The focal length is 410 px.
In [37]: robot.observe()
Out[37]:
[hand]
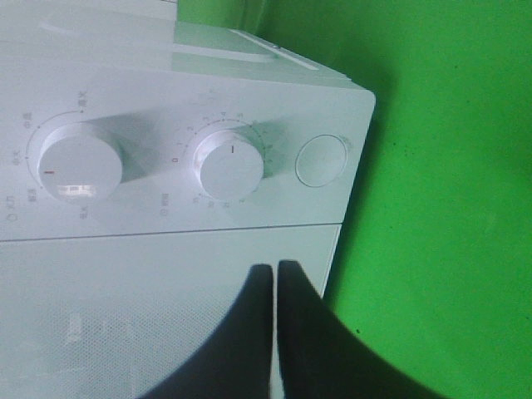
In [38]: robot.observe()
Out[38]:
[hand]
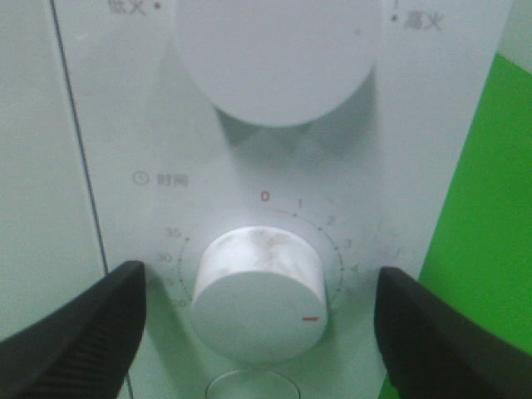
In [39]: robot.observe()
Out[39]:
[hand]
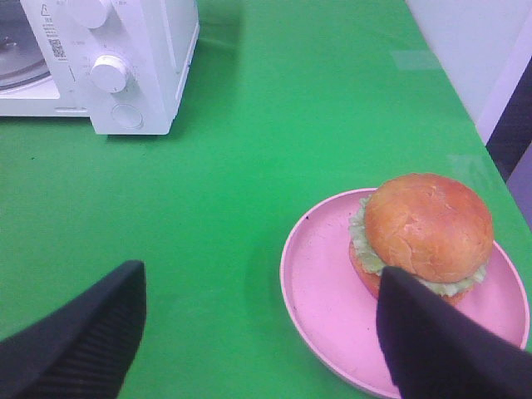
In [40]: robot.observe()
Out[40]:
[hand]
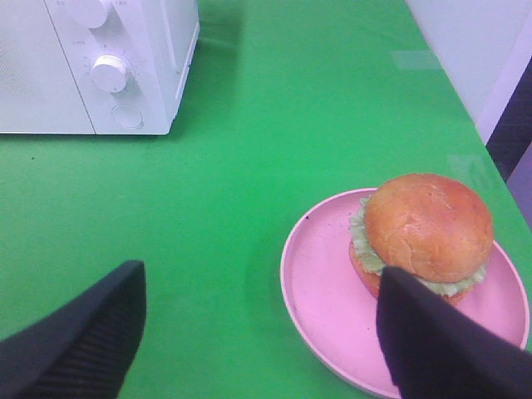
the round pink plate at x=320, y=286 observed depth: 39 cm
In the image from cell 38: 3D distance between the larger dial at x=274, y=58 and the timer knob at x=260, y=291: 6 cm
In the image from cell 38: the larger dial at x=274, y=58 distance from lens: 8 cm
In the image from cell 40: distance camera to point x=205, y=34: 72 cm
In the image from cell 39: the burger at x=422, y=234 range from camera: 32 cm
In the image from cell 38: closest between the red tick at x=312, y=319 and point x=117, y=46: Point x=117, y=46
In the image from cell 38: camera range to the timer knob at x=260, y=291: 11 cm
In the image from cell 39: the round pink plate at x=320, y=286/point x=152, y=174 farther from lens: Point x=152, y=174
